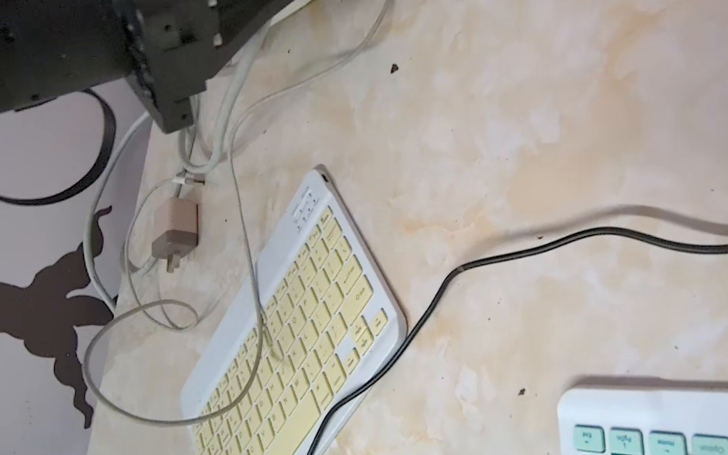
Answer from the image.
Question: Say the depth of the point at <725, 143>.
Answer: 7.3 inches

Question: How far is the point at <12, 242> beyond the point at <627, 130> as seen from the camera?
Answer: 18.3 inches

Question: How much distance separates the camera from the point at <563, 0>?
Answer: 9.9 inches

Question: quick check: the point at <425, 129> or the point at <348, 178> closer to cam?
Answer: the point at <425, 129>

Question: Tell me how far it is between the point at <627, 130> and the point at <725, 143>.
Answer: 1.7 inches

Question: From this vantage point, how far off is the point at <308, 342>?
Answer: 14.9 inches

